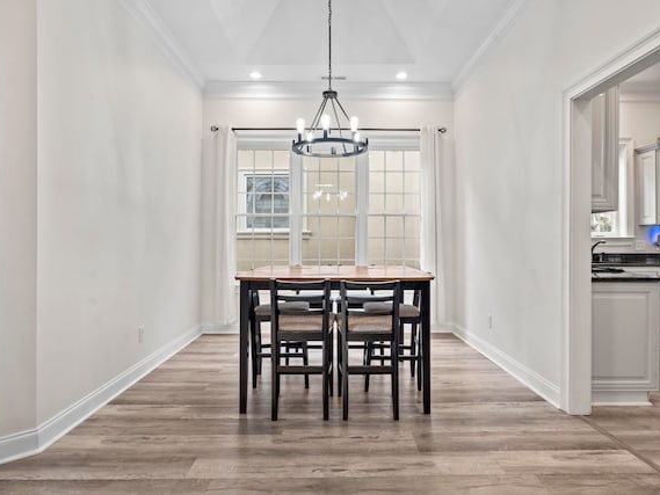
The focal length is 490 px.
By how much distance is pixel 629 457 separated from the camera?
2.56m

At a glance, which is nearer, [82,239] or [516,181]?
[82,239]

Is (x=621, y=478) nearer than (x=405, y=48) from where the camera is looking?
Yes

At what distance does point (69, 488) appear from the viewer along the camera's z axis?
7.48 feet

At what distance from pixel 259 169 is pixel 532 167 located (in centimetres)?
358

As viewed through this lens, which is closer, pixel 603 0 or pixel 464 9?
pixel 603 0

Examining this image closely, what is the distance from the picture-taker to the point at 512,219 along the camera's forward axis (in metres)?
4.19

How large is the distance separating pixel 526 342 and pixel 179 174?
3.71 m

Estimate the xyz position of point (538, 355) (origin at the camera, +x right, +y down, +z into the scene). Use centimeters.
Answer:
(156, 80, 365)

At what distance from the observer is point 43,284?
8.79 ft

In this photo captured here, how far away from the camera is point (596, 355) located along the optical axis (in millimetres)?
3320

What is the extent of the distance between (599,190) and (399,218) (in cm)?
312

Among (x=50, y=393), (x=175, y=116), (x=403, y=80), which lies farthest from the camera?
(x=403, y=80)

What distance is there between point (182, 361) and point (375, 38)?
3869mm

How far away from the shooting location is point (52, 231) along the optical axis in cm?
276

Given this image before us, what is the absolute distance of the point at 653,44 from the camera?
2354 millimetres

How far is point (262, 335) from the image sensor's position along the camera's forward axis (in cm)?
595

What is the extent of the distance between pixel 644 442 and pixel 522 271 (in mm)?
1515

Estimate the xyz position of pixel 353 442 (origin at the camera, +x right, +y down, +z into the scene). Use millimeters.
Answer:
(132, 1099, 2787)

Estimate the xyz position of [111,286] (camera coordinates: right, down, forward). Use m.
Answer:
(-1.54, 0.28, 3.52)

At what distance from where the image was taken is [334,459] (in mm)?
2563

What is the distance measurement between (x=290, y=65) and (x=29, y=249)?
146 inches

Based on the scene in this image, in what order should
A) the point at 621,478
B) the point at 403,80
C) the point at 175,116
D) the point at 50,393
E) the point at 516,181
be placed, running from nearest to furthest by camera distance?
the point at 621,478 → the point at 50,393 → the point at 516,181 → the point at 175,116 → the point at 403,80
